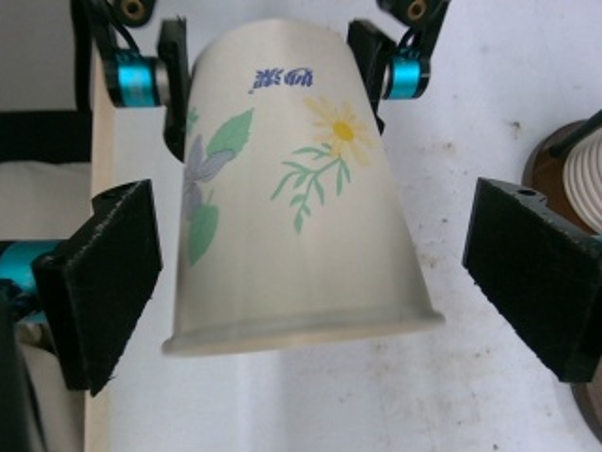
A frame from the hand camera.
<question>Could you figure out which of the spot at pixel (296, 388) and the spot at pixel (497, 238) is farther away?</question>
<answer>That's the spot at pixel (296, 388).</answer>
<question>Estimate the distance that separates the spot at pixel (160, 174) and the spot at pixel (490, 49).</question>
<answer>About 0.239 metres apart.</answer>
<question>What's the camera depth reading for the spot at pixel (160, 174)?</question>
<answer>It's about 0.242 metres away.</answer>
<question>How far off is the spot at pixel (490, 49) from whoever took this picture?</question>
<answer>Maybe 0.289 metres.</answer>
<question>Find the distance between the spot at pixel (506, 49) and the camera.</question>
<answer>Looks like 0.290 metres.</answer>
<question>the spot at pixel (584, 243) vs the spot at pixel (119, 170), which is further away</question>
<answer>The spot at pixel (119, 170), I'd say.</answer>
